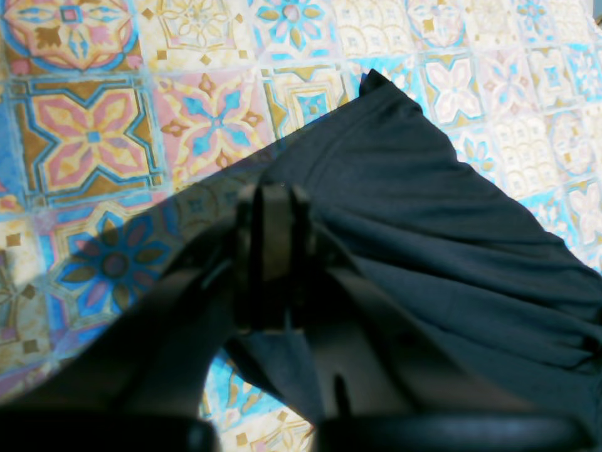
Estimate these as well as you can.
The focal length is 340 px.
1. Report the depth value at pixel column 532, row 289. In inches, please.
13.9
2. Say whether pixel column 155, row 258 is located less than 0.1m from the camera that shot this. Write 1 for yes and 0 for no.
0
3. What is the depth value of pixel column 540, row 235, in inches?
15.3
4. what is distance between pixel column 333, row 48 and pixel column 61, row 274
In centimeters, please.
29.5
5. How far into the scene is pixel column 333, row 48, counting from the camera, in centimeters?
32.5
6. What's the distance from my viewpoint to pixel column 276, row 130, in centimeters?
28.7
